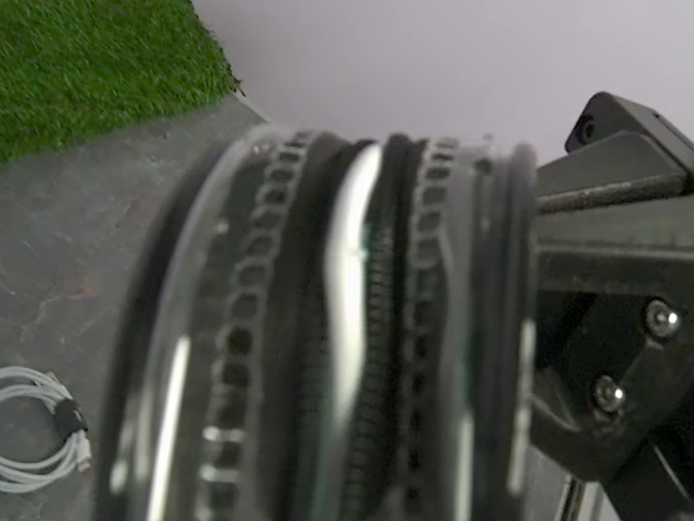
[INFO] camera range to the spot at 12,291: 50 cm
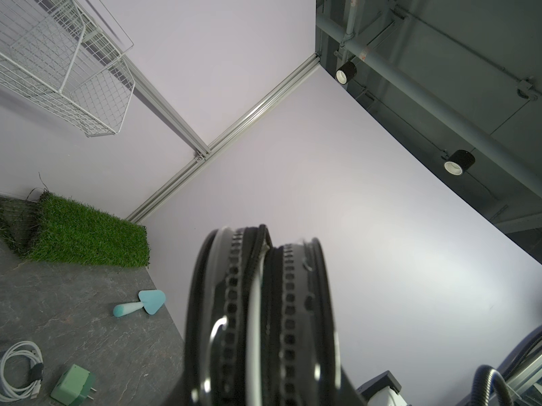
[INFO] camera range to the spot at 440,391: 64 cm
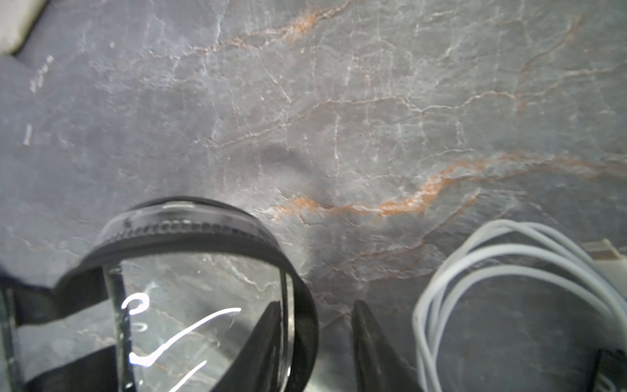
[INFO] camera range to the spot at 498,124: 10 cm
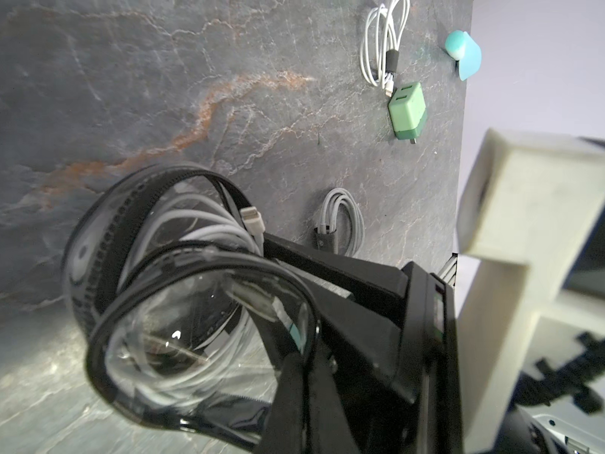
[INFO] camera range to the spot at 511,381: 6 cm
